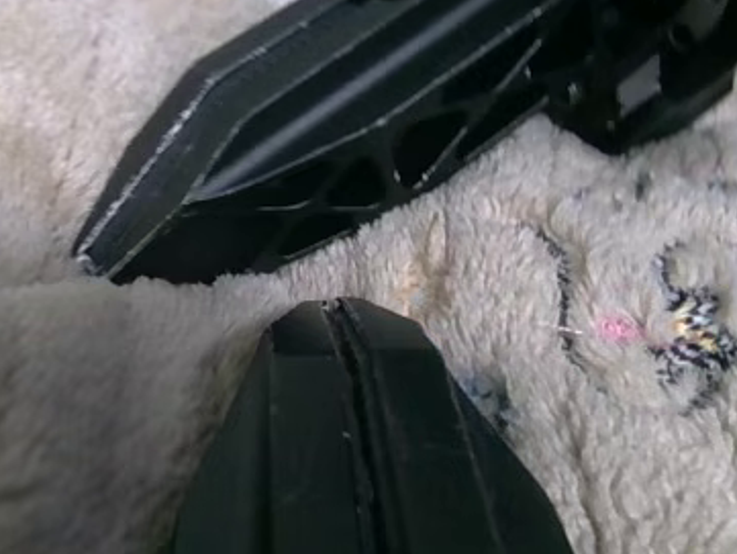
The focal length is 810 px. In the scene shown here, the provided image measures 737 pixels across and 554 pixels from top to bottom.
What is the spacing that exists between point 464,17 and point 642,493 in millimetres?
58

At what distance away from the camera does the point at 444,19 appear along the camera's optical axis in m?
0.100

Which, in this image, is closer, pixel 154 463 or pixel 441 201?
pixel 154 463

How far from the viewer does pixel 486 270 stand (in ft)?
0.348

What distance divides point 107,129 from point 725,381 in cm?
8.5

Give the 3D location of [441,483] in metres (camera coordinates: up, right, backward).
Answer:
(-0.016, 0.006, -0.065)

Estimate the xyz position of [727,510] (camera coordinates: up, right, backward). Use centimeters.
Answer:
(-2.4, 3.6, -8.8)

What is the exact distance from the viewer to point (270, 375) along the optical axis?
0.073 m

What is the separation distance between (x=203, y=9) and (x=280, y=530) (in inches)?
3.33

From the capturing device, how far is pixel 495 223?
11.1cm

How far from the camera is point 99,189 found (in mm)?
99

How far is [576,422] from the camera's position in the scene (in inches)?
3.64

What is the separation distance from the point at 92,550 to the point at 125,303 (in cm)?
3.2

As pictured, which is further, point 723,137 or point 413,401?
point 723,137

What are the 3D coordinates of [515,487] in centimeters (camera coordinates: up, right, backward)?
(-1.7, 1.2, -6.8)

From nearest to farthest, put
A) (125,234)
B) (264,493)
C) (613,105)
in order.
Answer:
(264,493) → (125,234) → (613,105)

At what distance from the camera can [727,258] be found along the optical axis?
0.383 ft

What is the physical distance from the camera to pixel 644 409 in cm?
9.5

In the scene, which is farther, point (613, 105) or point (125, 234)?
point (613, 105)

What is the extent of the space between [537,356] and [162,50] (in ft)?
0.218

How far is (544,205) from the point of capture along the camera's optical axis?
0.378 ft

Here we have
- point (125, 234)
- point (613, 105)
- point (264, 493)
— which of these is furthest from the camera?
point (613, 105)

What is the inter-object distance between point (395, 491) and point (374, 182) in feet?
0.154
